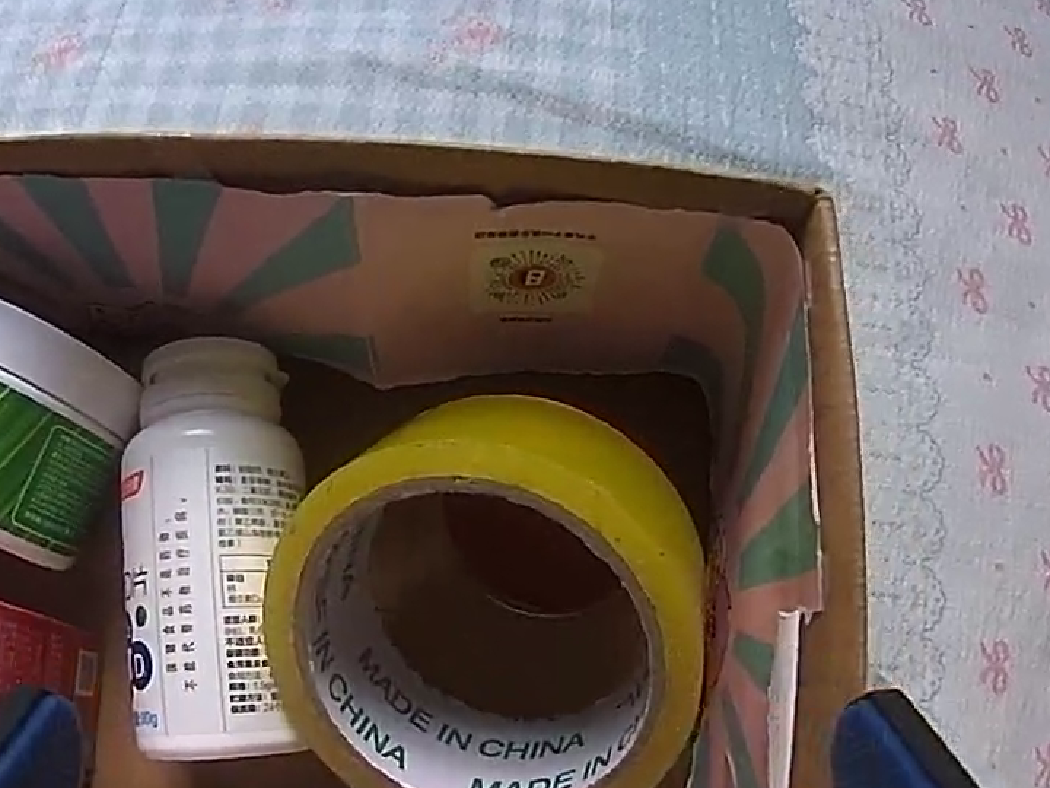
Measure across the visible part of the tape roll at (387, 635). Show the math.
Actual span: about 9.3 cm
Edges: (264, 619), (705, 619)
Span in the image = 705 - 264 = 441 px
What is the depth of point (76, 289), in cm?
23.2
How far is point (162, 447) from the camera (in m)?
0.21
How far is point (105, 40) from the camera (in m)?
0.30
